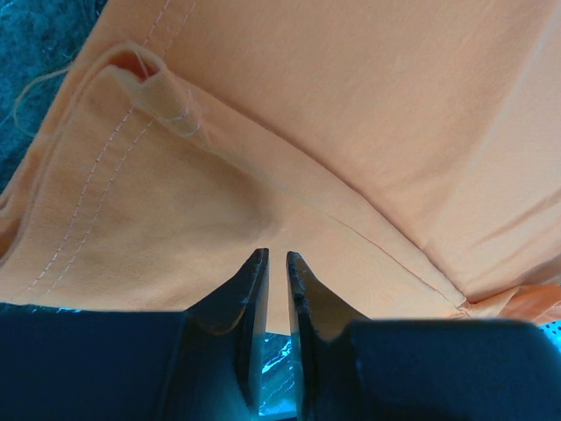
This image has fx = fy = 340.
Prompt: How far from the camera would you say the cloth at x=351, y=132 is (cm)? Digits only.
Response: 14

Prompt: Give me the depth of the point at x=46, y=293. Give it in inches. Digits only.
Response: 5

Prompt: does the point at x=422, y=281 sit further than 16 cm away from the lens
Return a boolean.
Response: True

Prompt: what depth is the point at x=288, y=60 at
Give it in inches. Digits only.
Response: 4

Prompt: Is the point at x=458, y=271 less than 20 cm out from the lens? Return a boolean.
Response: False

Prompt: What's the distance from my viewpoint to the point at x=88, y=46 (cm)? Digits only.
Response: 9

